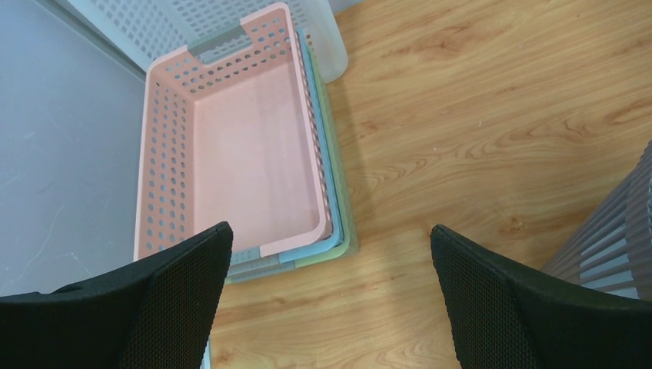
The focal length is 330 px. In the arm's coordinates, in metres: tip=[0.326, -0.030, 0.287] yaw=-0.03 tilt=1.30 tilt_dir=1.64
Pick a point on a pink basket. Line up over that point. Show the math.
Pink basket: pixel (231, 171)
Going straight down, the gripper lands at: (411, 292)
Error right in the picture ≈ -0.213 m
Error up in the picture ≈ 0.150 m
Picture right, in the arm's axes = (cos(yaw), sin(yaw)) = (cos(-0.03), sin(-0.03)) = (1.000, -0.030)
Picture up, in the arm's axes = (-sin(yaw), cos(yaw)) = (0.030, 1.000)
Move = error right · picture right + error up · picture up = -0.213 · (1.000, -0.030) + 0.150 · (0.030, 1.000) = (-0.208, 0.156) m
Goal = tip + move = (0.326, -0.030) + (-0.208, 0.156) = (0.118, 0.126) m
Distance to move = √((-0.208)² + 0.156²) = 0.260 m
Lined up before the move (within 0.02 m)? 0.260 ≥ 0.02, so no
